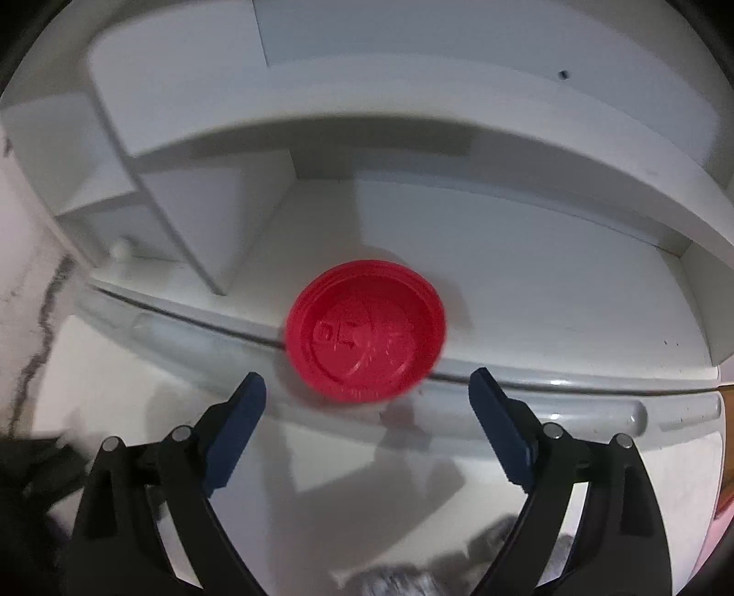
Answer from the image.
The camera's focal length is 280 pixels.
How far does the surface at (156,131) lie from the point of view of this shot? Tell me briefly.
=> It's roughly 80 millimeters from the lens.
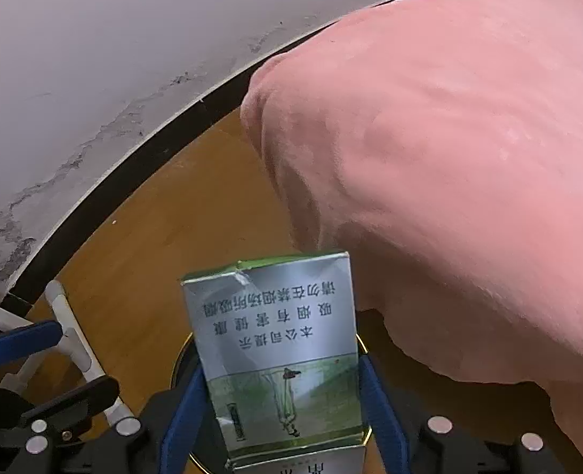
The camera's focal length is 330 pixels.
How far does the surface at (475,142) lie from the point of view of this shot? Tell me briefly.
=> It's roughly 242 millimeters from the lens.
